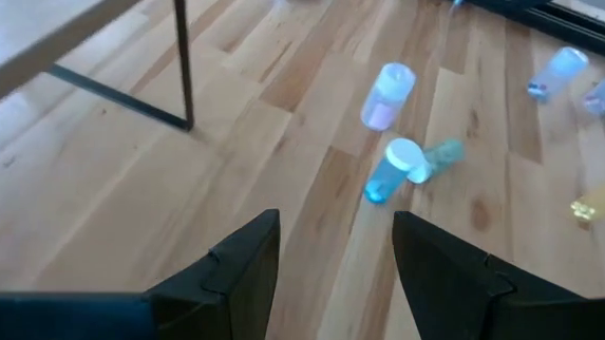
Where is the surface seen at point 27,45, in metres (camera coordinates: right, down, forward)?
(-0.105, -0.047, 0.132)

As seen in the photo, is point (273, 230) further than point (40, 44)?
No

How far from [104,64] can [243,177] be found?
18.1cm

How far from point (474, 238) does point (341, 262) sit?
0.127 metres

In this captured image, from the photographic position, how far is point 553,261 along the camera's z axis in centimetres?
30.0

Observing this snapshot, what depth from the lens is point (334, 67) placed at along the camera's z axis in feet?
1.274

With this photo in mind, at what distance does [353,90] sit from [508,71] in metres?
0.243

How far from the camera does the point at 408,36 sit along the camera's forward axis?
452mm

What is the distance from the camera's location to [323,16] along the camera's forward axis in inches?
17.33

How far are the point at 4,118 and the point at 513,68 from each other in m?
0.571

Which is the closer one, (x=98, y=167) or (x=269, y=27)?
(x=98, y=167)

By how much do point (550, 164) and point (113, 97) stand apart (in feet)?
1.481

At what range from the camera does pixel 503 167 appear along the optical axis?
1.153 ft

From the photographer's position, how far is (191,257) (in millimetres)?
249

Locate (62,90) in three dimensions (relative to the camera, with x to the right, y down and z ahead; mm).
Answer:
(-213, -71, 306)

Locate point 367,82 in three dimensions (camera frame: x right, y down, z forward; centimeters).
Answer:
(7.4, -9.8, 38.4)

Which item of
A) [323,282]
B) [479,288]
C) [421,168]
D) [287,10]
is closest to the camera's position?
[479,288]

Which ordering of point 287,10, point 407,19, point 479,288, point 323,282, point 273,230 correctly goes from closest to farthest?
1. point 479,288
2. point 273,230
3. point 323,282
4. point 287,10
5. point 407,19

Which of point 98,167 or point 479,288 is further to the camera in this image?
point 98,167

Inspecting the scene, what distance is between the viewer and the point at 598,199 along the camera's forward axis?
312mm

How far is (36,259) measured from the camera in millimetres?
232

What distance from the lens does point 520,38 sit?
1.671 feet

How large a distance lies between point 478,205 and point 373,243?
11.9 cm
